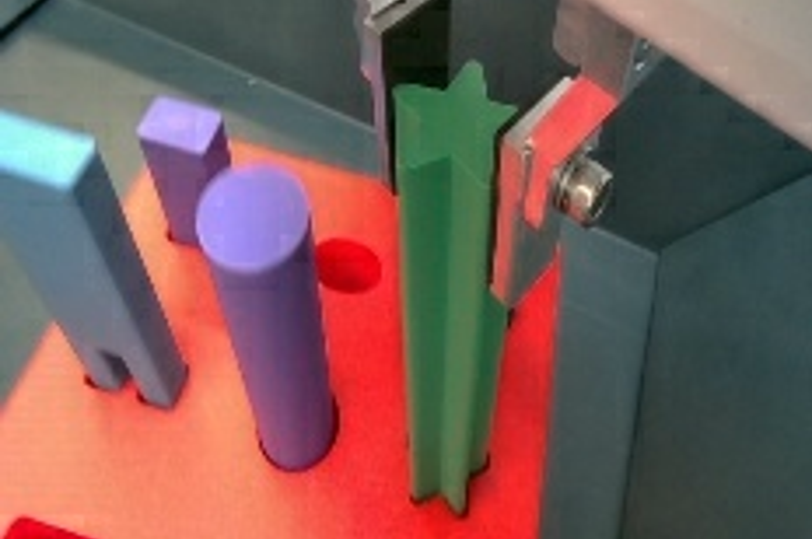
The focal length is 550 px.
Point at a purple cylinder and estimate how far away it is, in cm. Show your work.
Position in the image: (253, 222)
Endpoints: (230, 322), (320, 311)
Size in the image = √((320 − 230)² + (322 − 311)²) = 91 px
True size ≈ 2.8 cm
Depth = focal length × true size / size in the image = 550 × 2.8 / 91 = 16.9 cm
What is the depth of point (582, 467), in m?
0.30
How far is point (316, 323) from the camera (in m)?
0.19
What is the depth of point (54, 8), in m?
0.43
